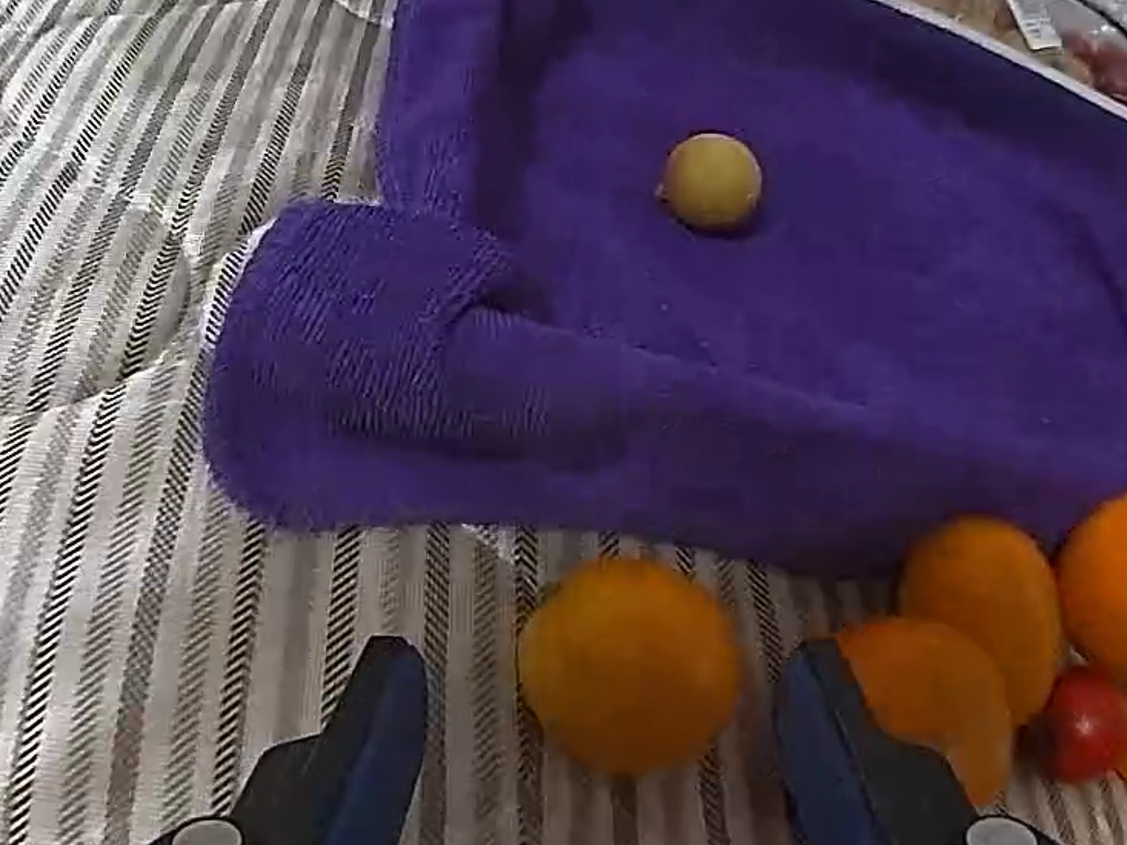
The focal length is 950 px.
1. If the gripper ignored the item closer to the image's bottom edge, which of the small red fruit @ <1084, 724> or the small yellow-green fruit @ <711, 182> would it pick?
the small yellow-green fruit
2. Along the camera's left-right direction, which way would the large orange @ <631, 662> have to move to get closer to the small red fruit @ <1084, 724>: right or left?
right
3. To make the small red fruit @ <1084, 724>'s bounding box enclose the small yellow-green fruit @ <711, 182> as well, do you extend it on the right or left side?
left
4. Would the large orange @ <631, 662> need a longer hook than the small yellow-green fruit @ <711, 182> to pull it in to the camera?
no
